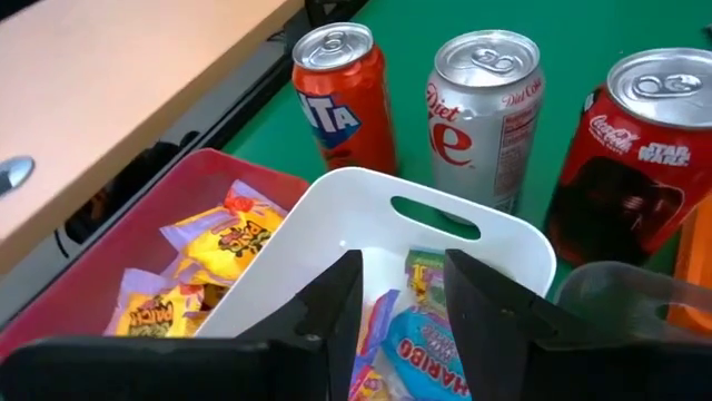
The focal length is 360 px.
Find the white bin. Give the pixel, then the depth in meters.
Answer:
[334, 240], 0.249 meters

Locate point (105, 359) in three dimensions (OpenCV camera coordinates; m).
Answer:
(-0.026, 0.016, 0.036)

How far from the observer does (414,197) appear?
0.208 metres

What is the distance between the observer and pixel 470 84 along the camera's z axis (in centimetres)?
18.5

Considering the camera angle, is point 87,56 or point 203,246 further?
point 87,56

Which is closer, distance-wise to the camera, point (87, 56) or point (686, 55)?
point (686, 55)

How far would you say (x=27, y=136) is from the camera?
0.453 metres

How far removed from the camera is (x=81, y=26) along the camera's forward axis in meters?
0.675

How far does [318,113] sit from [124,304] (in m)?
0.200

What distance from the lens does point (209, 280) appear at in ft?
0.786

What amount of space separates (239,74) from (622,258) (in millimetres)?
450

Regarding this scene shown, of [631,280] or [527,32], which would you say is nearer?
[631,280]

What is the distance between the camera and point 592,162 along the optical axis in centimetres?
17.4

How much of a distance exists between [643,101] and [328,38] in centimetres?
18.1

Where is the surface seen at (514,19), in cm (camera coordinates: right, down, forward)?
(18.9, -22.4, 43.4)

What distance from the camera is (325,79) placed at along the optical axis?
0.226 m

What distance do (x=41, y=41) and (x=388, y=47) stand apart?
665 millimetres

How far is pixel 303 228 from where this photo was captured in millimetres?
219
